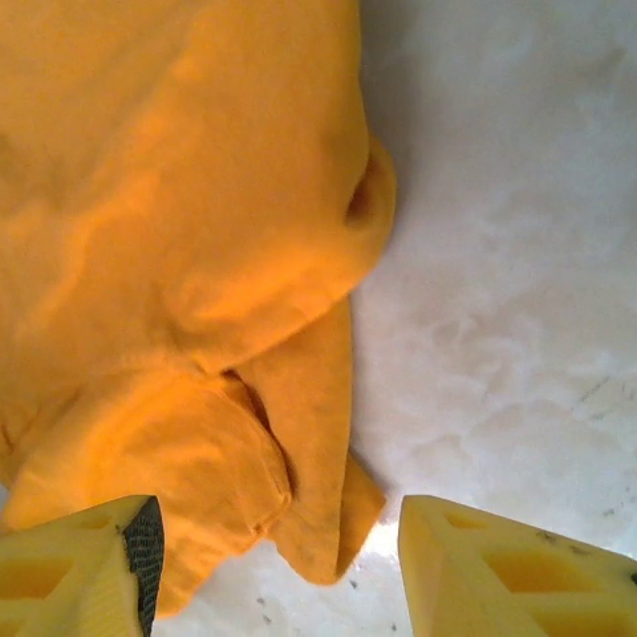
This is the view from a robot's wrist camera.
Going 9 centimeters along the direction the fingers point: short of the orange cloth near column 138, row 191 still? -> yes
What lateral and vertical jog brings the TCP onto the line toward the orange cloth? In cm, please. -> left by 5.6 centimeters and up by 2.8 centimeters
